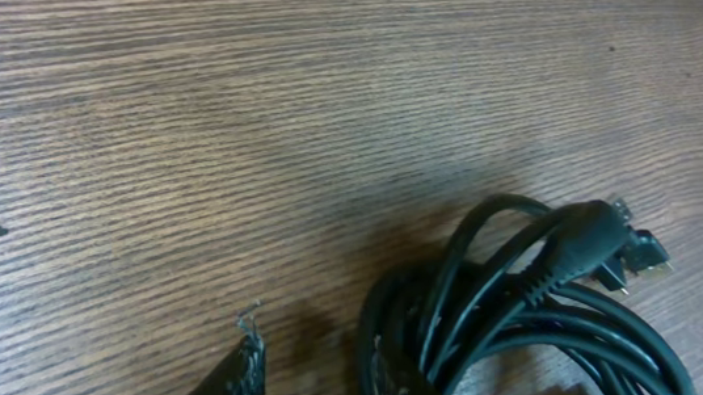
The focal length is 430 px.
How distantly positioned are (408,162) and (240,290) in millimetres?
71

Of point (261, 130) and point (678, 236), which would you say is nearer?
point (261, 130)

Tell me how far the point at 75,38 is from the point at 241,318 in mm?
86

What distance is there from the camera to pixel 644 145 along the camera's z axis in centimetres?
21.1

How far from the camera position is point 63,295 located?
0.10 m

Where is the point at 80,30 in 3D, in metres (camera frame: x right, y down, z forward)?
(-0.071, -0.043, 0.107)

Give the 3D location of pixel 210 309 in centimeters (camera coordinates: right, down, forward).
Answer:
(-3.8, 3.0, 11.2)

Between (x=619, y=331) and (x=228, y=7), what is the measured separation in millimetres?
158

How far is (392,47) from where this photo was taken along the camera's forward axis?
15.1 cm

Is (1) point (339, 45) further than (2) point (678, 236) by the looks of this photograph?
No

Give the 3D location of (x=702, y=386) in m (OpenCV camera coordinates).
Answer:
(0.166, 0.090, 0.208)

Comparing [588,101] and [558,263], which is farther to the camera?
[588,101]

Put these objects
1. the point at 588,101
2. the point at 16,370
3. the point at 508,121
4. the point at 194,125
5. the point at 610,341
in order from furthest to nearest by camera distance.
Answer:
the point at 588,101
the point at 508,121
the point at 610,341
the point at 194,125
the point at 16,370

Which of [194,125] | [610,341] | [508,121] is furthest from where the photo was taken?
[508,121]

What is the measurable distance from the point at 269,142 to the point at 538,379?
5.22 inches

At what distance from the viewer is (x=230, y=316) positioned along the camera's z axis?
4.51 inches

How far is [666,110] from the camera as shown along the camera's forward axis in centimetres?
22.3

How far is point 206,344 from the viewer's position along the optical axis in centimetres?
11.1

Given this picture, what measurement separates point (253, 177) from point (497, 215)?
0.09 m

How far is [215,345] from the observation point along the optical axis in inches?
4.40

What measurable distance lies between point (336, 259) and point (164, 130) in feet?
0.20

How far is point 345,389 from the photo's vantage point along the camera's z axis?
0.13 meters

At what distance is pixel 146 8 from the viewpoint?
115 mm
